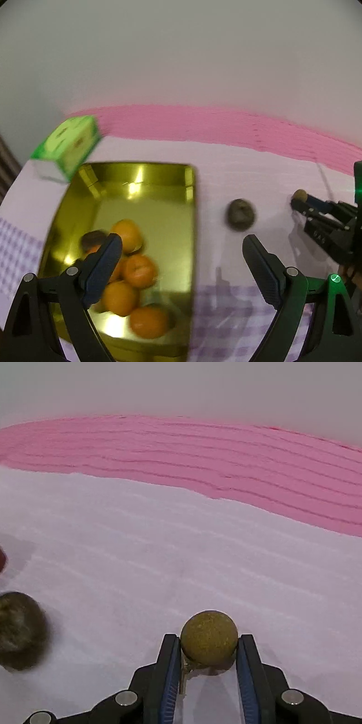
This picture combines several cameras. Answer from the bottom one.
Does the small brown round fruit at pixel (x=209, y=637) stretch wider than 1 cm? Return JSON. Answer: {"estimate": true}
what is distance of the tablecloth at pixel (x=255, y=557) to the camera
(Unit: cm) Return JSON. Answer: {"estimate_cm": 17.2}
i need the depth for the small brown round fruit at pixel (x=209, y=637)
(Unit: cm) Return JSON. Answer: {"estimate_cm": 11.2}
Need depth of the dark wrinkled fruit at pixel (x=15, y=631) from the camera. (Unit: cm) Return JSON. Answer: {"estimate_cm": 12.3}
